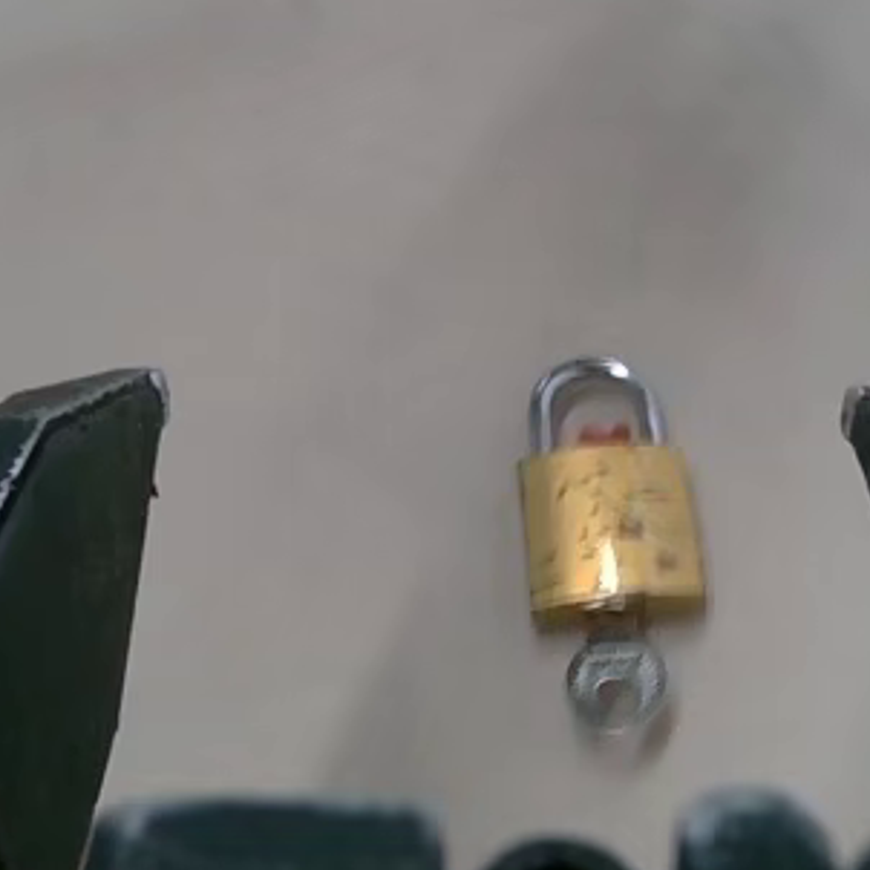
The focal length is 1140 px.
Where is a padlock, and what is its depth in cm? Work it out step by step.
Pixel: (606, 499)
Edge pixels: (521, 497), (691, 483)
Size in pixels = sqrt((691 - 521)^2 + (497 - 483)^2) = 171 px
Real size ≈ 2.2 cm
Depth = focal length * real size / size in pixels = 1140 * 2.2 / 171 = 14.7 cm
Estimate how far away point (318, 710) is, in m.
0.139
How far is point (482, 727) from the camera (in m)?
0.137
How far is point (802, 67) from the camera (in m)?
0.199
